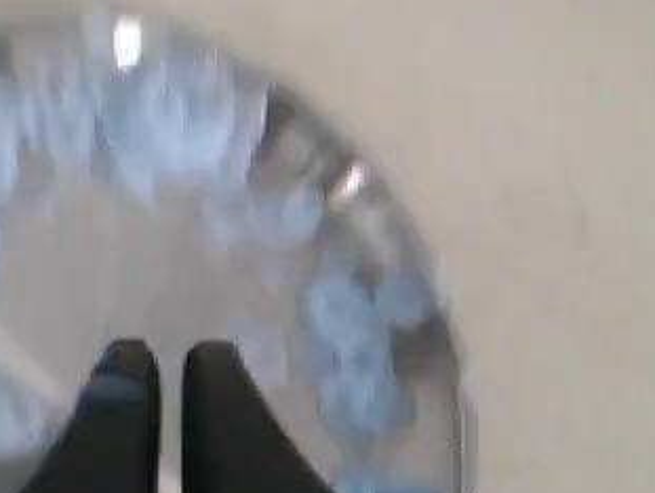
[request] The plate at (49, 289) closer than the spot at pixel (557, 9)?
Options: No | Yes
[reply] Yes
[request] Hey, which is nearer the camera, the spot at pixel (62, 239) or the spot at pixel (129, 466)?
Options: the spot at pixel (62, 239) | the spot at pixel (129, 466)
[reply] the spot at pixel (129, 466)
[request] Find the depth of the spot at pixel (32, 142).
Options: 42.5 cm | 26.2 cm | 68.9 cm
[reply] 26.2 cm
[request] How far off is the spot at pixel (60, 186) from whoever took this picture?
Options: 26.5 cm | 13.3 cm
[reply] 26.5 cm
